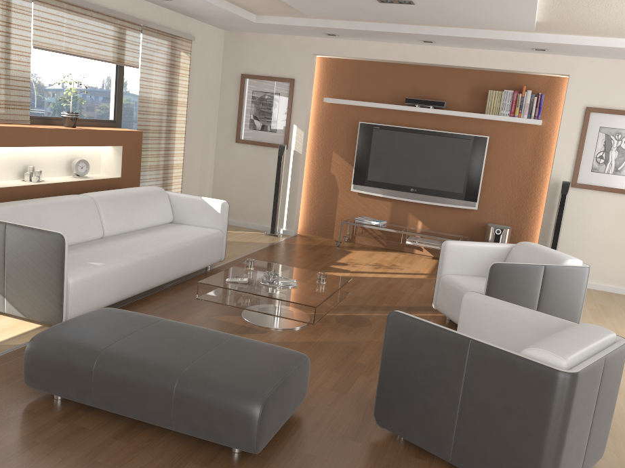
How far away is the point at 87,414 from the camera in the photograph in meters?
2.93

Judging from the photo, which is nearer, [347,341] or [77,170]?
[347,341]

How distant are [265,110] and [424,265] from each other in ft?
9.33

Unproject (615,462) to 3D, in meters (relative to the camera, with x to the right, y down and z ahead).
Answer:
(1.53, 1.16, 3.01)

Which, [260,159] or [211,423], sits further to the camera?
[260,159]

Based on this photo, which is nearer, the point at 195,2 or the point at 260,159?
the point at 195,2

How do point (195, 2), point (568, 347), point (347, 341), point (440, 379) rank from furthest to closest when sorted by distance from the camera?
point (195, 2)
point (347, 341)
point (440, 379)
point (568, 347)

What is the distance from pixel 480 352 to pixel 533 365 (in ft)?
0.77

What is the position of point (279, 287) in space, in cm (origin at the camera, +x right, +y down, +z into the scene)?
(-24, 39, 434)

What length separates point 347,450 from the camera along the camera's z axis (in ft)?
9.38

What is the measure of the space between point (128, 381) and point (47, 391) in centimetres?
50

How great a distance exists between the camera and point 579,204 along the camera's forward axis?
6684mm

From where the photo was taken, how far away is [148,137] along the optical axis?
21.5 ft

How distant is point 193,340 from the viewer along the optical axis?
308cm

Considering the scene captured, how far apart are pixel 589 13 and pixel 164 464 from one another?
4.51 m

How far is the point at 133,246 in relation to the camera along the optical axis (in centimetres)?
476

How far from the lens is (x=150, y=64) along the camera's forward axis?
6.39 metres

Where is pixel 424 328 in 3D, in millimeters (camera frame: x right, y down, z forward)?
(522, 441, 2801)

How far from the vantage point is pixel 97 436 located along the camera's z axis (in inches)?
109

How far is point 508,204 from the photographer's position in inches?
283

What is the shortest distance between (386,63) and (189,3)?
2566 millimetres

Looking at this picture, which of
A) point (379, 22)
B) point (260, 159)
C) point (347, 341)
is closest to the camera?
point (347, 341)

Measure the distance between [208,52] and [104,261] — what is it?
4.07m
